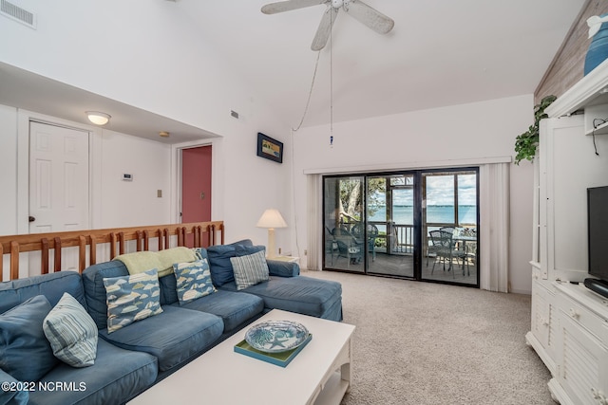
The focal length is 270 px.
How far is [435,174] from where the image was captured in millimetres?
4219

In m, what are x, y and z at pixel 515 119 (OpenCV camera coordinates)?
(2.91, -1.14, 3.65)

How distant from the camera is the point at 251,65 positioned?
3.73m

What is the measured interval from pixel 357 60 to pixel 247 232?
9.35 ft

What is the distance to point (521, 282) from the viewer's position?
3693 mm

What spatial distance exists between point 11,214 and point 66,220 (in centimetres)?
45

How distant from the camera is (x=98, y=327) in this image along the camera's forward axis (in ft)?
6.12

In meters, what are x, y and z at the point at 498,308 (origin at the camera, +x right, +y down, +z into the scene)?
(2.32, 1.27, 3.17)

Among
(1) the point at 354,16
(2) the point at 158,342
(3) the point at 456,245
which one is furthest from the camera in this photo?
(3) the point at 456,245

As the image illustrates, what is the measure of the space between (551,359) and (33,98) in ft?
15.2

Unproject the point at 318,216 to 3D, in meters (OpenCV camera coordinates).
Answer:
(0.28, 0.27, 5.05)

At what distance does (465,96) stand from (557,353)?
10.7 feet

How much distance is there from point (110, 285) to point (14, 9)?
2.03 meters

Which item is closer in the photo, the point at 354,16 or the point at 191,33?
the point at 354,16

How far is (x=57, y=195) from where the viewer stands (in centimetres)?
284

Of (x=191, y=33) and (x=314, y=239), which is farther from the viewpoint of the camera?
(x=314, y=239)

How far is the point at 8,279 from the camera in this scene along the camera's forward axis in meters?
2.53

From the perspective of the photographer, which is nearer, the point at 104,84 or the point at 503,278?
the point at 104,84

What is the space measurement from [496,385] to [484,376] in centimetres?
10

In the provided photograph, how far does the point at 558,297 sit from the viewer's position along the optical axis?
1831mm

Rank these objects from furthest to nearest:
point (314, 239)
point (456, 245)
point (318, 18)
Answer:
point (314, 239) → point (456, 245) → point (318, 18)

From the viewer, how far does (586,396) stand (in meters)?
1.44

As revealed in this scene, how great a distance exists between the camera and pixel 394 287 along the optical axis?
3.99 metres
